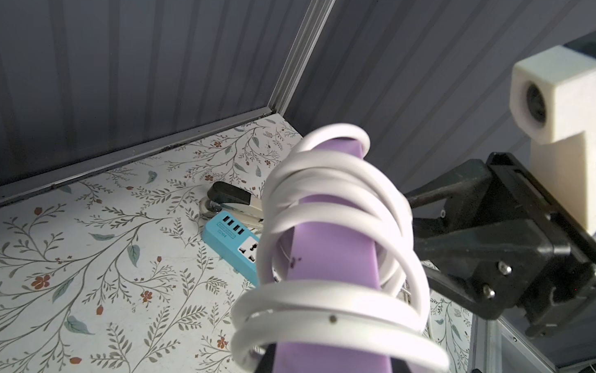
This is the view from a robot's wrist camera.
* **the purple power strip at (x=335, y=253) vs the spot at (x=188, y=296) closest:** The purple power strip at (x=335, y=253).
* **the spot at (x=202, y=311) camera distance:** 39.5 centimeters.
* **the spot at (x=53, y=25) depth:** 33.5 centimeters.
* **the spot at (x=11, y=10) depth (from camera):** 30.3 centimeters.
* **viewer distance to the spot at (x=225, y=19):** 49.4 centimeters.
